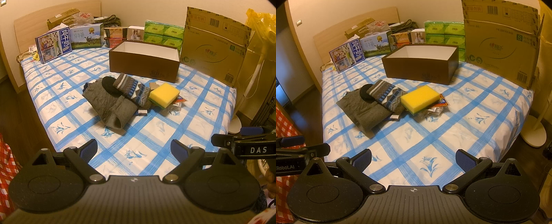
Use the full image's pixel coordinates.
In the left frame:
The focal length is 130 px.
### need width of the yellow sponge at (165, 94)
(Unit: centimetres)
7.8 centimetres

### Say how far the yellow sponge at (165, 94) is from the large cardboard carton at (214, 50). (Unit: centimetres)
48.5 centimetres

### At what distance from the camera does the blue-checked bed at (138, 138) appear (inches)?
14.9 inches

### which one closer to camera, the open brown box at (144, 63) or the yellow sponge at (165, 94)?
the yellow sponge

